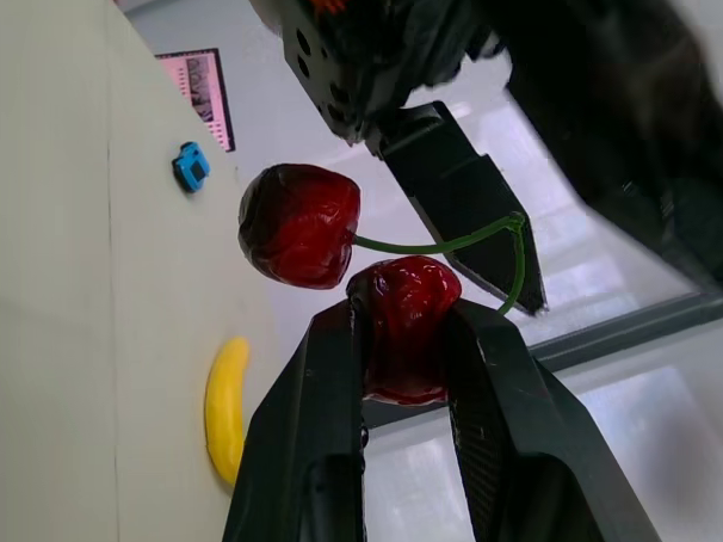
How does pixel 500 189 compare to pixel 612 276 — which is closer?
pixel 500 189

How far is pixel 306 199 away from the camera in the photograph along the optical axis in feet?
0.35

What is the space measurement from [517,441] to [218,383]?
0.43 metres

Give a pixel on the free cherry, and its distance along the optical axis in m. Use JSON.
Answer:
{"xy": [298, 222], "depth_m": 0.105}

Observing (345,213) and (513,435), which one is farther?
(345,213)

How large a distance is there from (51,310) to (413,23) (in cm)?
29.5

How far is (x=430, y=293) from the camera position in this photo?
92 millimetres

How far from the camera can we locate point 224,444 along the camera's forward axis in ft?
1.38

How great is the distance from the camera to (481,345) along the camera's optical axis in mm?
74

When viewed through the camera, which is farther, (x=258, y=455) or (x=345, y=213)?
(x=345, y=213)

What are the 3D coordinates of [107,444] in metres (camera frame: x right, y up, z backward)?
(-0.164, -0.112, -0.299)

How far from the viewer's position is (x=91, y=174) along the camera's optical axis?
387 millimetres

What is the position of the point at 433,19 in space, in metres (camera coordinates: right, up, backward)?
(0.015, 0.053, -0.098)

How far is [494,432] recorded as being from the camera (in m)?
0.06

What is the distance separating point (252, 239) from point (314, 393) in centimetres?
5.2

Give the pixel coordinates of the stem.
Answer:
(452,244)

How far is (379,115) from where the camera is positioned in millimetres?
126

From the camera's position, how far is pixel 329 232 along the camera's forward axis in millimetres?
108

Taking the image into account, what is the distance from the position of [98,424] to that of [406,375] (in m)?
0.28
